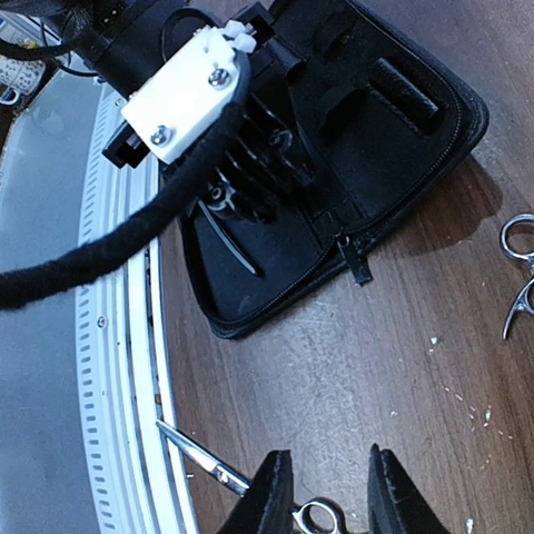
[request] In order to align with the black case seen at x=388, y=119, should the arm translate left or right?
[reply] right
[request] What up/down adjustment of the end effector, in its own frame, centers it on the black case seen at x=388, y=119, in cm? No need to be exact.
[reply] 8 centimetres up
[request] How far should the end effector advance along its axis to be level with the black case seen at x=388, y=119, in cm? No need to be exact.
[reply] 16 centimetres
